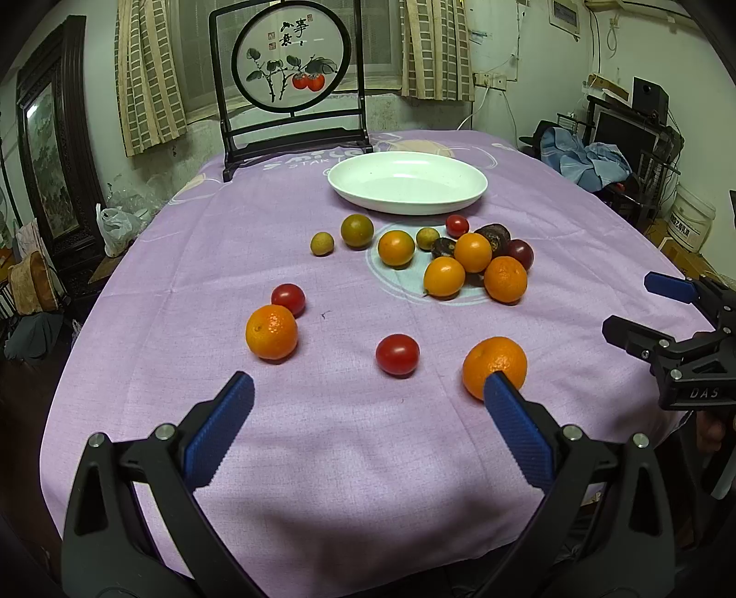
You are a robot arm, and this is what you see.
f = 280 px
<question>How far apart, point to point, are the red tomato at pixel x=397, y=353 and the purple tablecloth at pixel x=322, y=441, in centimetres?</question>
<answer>7.7 cm</answer>
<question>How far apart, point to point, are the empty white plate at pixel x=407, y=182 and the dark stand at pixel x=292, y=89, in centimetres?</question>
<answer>37.6 cm</answer>
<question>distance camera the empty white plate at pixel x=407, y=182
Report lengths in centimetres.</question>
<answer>45.7 cm</answer>
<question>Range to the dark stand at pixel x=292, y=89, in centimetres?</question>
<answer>51.8 cm</answer>
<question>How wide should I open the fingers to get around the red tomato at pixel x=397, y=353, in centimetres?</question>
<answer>3.1 cm</answer>
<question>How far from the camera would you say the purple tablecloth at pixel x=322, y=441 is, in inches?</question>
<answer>6.2 in</answer>
